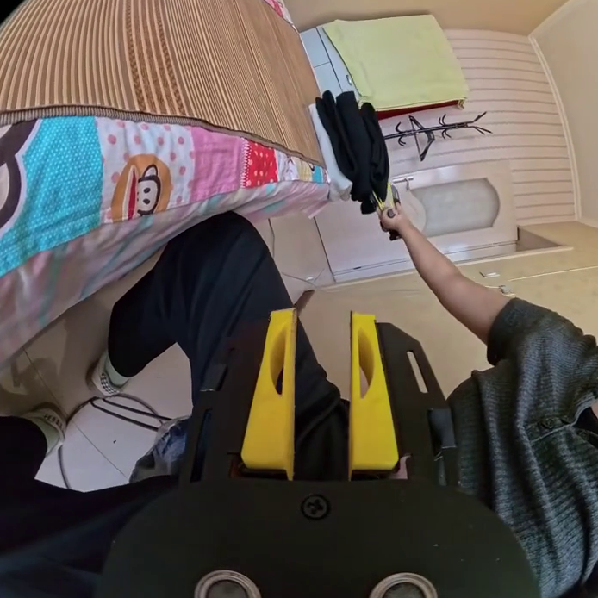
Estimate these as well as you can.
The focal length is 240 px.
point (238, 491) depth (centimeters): 4.7
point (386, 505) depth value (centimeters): 4.0
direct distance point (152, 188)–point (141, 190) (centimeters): 1.5
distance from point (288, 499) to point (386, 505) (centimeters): 2.3
